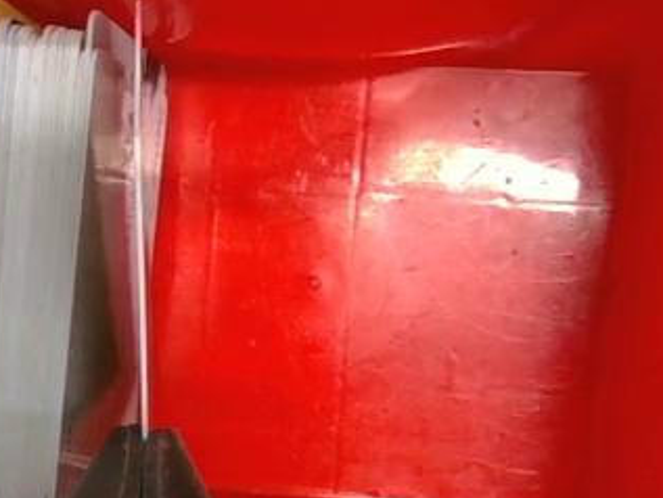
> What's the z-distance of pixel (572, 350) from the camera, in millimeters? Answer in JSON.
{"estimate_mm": 209}
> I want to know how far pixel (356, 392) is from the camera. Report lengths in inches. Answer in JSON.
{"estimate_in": 8.1}
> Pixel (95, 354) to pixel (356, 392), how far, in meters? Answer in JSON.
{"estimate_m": 0.065}
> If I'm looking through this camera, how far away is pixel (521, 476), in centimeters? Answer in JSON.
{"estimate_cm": 20.9}
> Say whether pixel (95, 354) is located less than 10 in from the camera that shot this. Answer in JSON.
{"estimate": true}
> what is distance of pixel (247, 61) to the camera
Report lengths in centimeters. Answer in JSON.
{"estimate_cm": 19.5}
